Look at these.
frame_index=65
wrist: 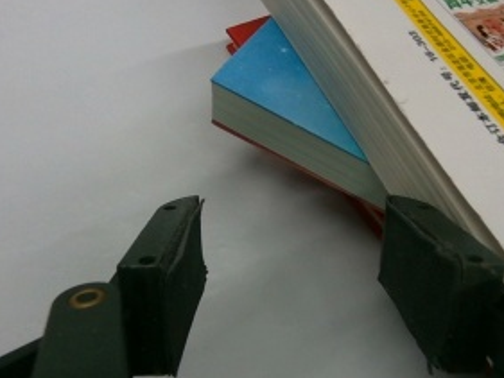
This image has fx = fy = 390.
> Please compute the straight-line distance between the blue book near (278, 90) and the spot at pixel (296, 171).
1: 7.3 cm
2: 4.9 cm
2
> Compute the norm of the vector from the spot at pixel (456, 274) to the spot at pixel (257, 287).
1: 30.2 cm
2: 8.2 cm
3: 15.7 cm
2
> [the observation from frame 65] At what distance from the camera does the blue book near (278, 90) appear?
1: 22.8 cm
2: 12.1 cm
2
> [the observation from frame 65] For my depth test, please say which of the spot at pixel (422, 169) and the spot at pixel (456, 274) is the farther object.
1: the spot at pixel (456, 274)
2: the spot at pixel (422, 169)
2
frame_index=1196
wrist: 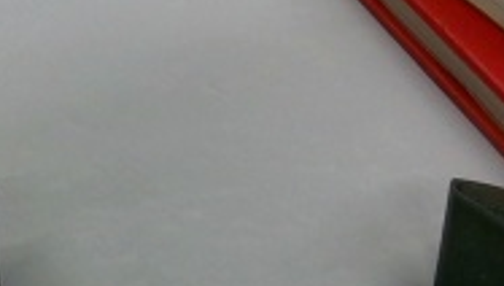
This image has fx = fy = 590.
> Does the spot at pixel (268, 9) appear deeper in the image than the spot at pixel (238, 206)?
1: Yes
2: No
1
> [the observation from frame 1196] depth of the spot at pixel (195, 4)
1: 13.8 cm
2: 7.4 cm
1
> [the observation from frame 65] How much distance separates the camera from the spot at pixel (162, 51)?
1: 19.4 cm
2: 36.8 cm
1
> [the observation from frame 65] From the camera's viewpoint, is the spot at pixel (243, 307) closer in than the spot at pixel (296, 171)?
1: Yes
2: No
1
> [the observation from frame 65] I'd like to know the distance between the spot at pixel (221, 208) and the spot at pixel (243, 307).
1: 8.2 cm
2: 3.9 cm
2
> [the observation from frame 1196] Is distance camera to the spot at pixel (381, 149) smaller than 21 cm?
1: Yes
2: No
1
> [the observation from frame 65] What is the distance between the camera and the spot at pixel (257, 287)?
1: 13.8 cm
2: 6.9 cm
1
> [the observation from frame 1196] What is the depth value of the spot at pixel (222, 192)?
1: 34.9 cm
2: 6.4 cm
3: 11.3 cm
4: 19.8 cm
3
